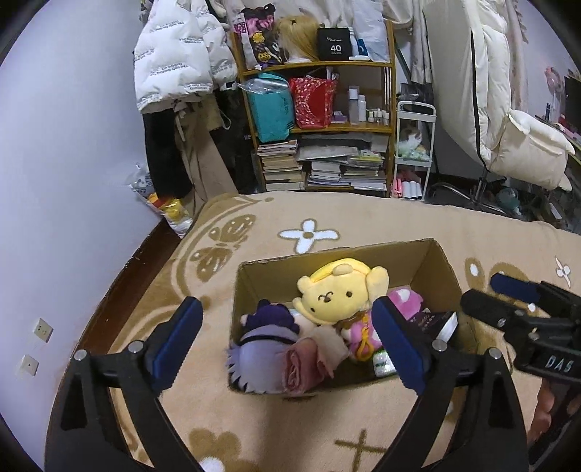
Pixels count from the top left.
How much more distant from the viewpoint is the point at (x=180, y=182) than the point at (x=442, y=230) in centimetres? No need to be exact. 57 cm
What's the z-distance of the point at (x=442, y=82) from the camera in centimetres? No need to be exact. 60 cm
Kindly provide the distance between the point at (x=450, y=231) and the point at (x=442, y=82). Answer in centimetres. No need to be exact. 73 cm
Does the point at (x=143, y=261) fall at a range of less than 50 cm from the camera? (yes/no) no
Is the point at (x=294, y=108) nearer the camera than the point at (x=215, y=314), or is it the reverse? the point at (x=215, y=314)
